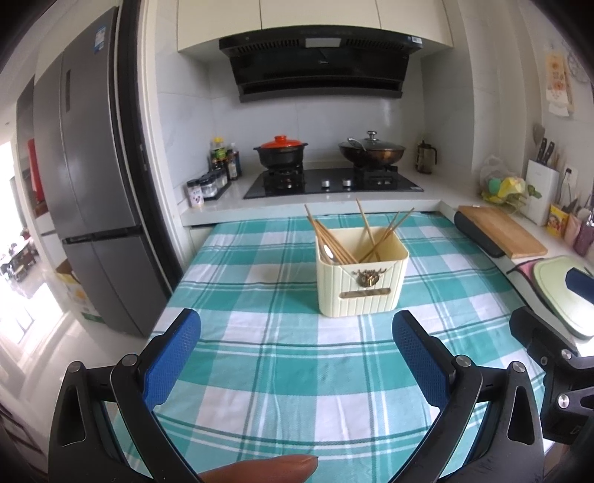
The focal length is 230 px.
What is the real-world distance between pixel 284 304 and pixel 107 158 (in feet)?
2.88

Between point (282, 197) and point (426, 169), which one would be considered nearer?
point (282, 197)

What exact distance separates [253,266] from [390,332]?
375mm

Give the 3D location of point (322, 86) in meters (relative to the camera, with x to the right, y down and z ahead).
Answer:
(0.143, -0.820, 0.970)

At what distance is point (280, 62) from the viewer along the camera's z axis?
0.84 meters

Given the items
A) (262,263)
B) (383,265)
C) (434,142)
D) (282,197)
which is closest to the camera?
(383,265)

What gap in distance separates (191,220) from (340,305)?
0.69m

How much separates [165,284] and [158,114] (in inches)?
28.50

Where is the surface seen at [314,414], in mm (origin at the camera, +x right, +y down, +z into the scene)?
(28, 240, 262)

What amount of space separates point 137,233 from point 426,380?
103.0 cm

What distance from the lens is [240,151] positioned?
1236 mm

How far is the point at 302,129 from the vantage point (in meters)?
1.18

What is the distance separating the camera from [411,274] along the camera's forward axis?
0.51 metres

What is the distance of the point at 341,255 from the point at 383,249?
0.09 meters

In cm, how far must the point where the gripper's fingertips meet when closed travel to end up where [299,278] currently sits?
40.9

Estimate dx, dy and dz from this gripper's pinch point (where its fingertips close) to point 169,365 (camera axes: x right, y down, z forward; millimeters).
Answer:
(-51, 14, -56)

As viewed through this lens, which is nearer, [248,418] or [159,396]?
[159,396]

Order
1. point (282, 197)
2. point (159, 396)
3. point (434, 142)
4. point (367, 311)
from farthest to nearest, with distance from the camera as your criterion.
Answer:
point (434, 142), point (282, 197), point (367, 311), point (159, 396)

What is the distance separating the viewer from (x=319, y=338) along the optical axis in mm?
386

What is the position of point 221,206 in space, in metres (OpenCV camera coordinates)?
(-0.287, -0.153, 0.852)

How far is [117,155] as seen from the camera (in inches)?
24.78

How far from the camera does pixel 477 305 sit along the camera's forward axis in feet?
1.25

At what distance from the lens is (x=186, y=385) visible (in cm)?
30.2

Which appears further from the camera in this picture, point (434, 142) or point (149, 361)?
point (434, 142)

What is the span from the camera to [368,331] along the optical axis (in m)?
0.39

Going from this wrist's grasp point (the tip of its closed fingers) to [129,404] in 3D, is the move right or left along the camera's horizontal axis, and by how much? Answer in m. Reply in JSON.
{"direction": "left", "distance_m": 0.050}

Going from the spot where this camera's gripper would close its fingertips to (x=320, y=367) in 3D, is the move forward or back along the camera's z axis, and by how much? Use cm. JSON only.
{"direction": "forward", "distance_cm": 20.4}
